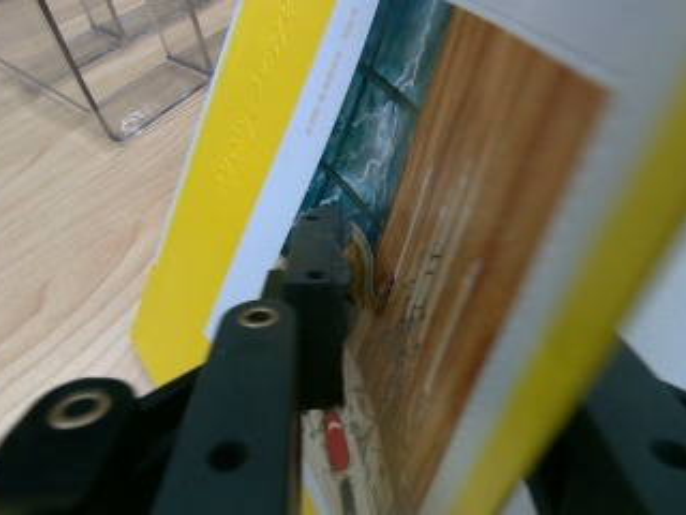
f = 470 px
> What margin of depth does the spot at (67, 312) have over the spot at (230, 370)? [m]
approx. 0.147 m
> Which is nearer to the camera, would you say: the spot at (95, 312) or the spot at (148, 421)?
the spot at (148, 421)
> Based on this photo, what's the distance between the spot at (148, 421) and the spot at (18, 312)? [m]
approx. 0.190 m
> How far back from the lens is the spot at (275, 340)? [m]
approx. 0.070 m
> Depth of the spot at (76, 187) from the viewer? [m]
approx. 0.262 m
> distance from camera to the spot at (18, 312)? [m]
approx. 0.213 m
> distance the spot at (95, 312) and the spot at (275, 340)
[m]
approx. 0.173 m
